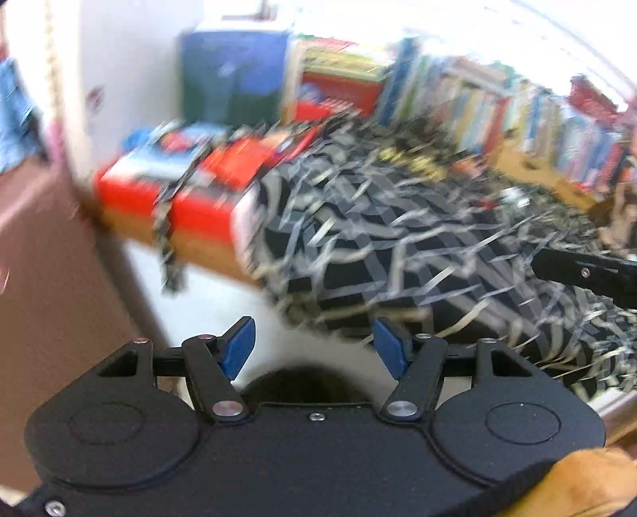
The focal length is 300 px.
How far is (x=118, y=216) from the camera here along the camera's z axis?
1.284 feet

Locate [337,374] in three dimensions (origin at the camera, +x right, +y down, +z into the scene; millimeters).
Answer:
(42, 238, 539)

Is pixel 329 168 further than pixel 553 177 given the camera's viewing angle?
No

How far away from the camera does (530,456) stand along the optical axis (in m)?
0.035

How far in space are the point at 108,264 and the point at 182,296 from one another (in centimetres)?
17.2

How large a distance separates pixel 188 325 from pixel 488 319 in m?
0.599

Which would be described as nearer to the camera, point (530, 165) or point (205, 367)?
point (205, 367)

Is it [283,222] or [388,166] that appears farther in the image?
[388,166]

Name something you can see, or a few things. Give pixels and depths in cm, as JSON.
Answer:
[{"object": "black patterned cloth", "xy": [398, 247], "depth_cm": 41.2}]

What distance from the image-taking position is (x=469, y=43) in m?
0.750

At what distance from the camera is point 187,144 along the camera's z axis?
0.418m

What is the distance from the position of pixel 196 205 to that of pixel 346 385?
16.58 inches

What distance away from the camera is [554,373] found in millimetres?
328

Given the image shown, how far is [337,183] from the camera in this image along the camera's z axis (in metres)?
0.512

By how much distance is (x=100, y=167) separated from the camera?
373mm

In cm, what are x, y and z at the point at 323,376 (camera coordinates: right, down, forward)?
(1.4, 24.7, 54.7)

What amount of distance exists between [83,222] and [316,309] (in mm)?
357

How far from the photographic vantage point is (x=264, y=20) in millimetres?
707
